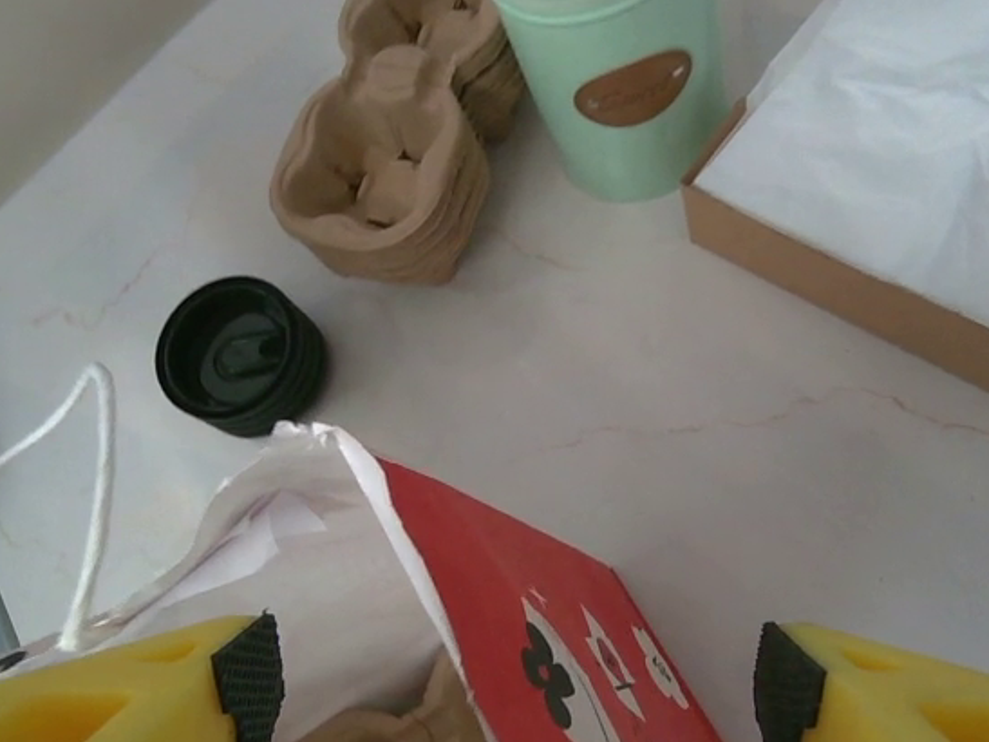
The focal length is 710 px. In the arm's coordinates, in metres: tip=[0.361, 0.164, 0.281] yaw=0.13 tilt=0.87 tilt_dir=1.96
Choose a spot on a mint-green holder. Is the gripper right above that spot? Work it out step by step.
Mint-green holder: at (577, 28)
Going straight down, the gripper lands at: (673, 666)
Gap right in the picture ≈ -0.014 m
Gap up in the picture ≈ 0.261 m
Picture right, in the arm's axes = (cos(yaw), sin(yaw)) = (cos(0.13), sin(0.13)) = (0.992, 0.130)
Picture up, in the arm's axes = (-sin(yaw), cos(yaw)) = (-0.130, 0.992)
Move = gap right × picture right + gap up × picture up = -0.014 × (0.992, 0.130) + 0.261 × (-0.130, 0.992) = (-0.048, 0.257) m
Target = tip + move = (0.361, 0.164) + (-0.048, 0.257) = (0.313, 0.421) m
Length of the move = √((-0.048)² + 0.257²) = 0.261 m
Lined up (within 0.02 m)? 0.261 ≥ 0.02, so no
